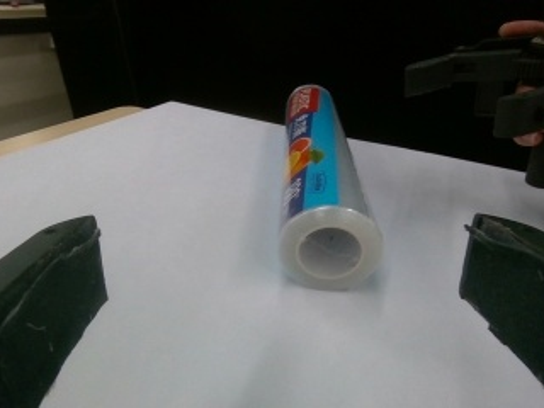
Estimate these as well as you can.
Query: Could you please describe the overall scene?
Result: A roll of clear plastic film with a colourful label lies on a white tabletop, with its open end facing the camera. Dark gripper fingers appear at the left and right edges, and a hand holding a dark device is partly visible at the upper right. The background is mostly black.
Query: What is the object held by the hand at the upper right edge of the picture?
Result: It is a dark gripper-like device with protruding jaws.
Query: Along the viewing direction, how far away is the roll at (322, 182) (cm)?
Result: 22.8
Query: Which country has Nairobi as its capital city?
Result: Kenya
Query: Need depth of the surface at (272, 308) from the camera. I need it in cm.
Result: 21.2
Query: Not the pixel distance, the real one: how far is the surface at (291, 301) from the roll at (322, 182) (cm)?
Result: 7.3
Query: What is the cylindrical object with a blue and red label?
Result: It is a roll of clear plastic film.
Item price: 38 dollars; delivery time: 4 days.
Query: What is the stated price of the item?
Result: The stated price of the item is 38 dollars.
